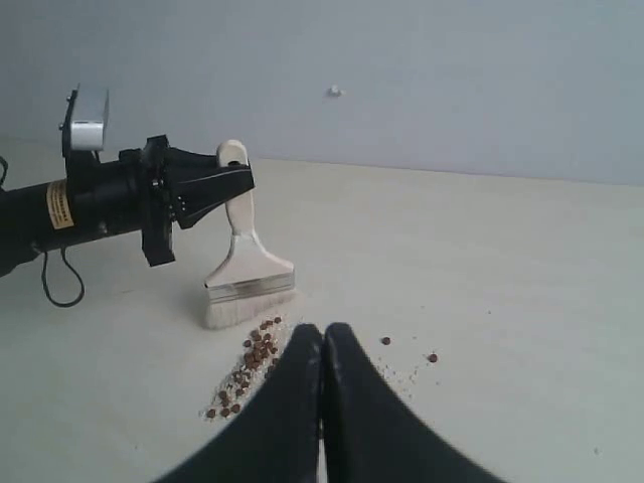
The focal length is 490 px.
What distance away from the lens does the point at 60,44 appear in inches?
34.86

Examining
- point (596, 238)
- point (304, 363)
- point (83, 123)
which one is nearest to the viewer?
point (304, 363)

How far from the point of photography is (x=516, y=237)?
1.905 ft

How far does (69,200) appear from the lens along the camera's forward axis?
0.404 metres

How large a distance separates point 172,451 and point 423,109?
507mm

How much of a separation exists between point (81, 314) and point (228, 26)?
445mm

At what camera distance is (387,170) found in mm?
756

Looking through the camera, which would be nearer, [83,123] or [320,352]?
[320,352]

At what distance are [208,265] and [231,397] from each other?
0.216 metres

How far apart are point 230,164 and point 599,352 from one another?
365mm

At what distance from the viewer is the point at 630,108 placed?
569 mm

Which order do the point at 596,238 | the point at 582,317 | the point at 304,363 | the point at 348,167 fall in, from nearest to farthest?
1. the point at 304,363
2. the point at 582,317
3. the point at 596,238
4. the point at 348,167

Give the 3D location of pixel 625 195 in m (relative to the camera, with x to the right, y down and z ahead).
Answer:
(0.366, -0.032, 0.602)

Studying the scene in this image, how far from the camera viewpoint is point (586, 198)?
613mm

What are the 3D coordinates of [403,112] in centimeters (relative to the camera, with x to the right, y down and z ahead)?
(11.5, -15.4, 69.5)

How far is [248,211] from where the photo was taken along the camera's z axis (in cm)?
47.7

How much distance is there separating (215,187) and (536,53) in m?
0.406

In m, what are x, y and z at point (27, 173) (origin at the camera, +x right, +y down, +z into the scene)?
(-0.575, -0.095, 0.983)

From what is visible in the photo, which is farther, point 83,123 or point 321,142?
point 321,142

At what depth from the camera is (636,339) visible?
444 mm

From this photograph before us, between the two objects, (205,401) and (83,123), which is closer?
(83,123)

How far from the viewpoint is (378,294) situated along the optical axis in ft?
1.806

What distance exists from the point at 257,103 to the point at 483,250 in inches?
16.71
